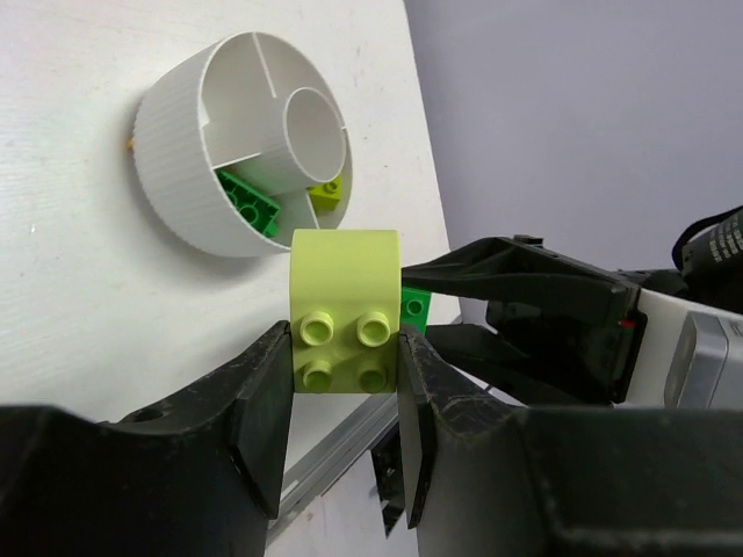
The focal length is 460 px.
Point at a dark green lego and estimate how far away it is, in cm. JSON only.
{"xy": [259, 209], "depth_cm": 31.1}
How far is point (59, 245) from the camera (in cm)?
27.6
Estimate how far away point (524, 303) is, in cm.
23.7
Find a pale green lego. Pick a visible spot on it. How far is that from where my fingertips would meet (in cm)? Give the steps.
Where the fingertips would meet: pixel (346, 334), depth ≈ 14.9 cm
Pale green lego: pixel (344, 289), depth ≈ 13.0 cm
Forward = object depth − fingertip depth = 13.0 − 14.9 = -1.9 cm
Right of the fingertips ≈ 0.0 cm
Down from the fingertips ≈ -1.5 cm
Distance = √(forward² + right² + down²) = √((-1.9)² + 0.0² + (-1.5)²) = 2.4 cm
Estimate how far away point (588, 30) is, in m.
0.624
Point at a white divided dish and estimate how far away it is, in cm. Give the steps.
Pixel: (246, 109)
Edge pixels: (148, 196), (337, 106)
Span in the image = √((337 − 148)² + (196 − 106)²) = 209 px
Physical span ≈ 14.1 cm
Distance from the camera = focal length × physical span / span in the image = 460 × 14.1 / 209 = 31.0 cm
